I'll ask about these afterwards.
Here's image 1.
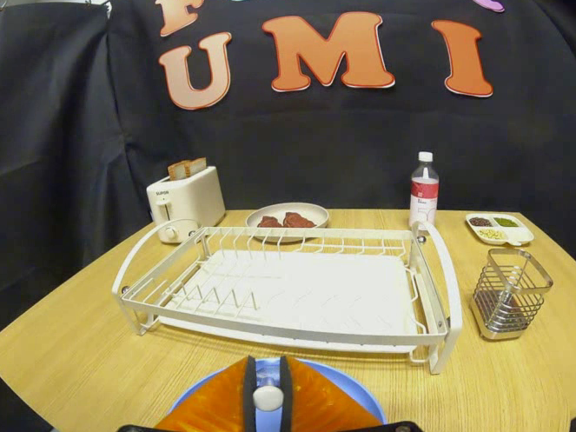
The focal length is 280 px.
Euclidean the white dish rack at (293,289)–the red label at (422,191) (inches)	13.5
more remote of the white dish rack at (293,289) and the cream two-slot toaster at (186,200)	cream two-slot toaster
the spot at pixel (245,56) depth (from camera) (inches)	28.8
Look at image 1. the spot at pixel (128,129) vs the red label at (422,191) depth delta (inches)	14.1
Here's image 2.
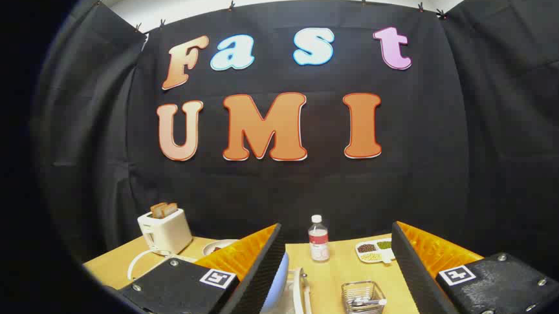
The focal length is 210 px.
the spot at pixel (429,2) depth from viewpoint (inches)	29.8
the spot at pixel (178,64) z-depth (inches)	36.0
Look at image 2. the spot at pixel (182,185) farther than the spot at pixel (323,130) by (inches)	4.7
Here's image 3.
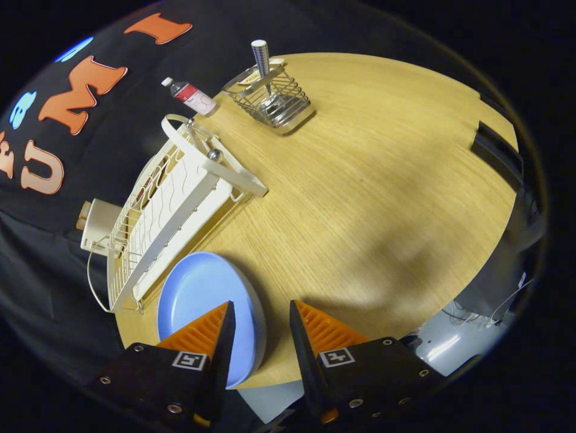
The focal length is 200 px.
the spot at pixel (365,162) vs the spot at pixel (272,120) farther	spot at pixel (272,120)
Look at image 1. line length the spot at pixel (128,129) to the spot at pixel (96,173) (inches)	8.6
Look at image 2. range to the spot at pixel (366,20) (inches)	29.8
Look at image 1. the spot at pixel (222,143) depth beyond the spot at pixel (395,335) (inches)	25.3
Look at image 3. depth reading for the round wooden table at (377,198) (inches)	6.4
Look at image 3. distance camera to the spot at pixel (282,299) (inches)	6.7
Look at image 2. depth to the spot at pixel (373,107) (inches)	30.1
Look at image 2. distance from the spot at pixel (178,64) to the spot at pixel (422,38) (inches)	49.4
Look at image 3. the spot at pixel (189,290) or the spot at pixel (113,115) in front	spot at pixel (189,290)
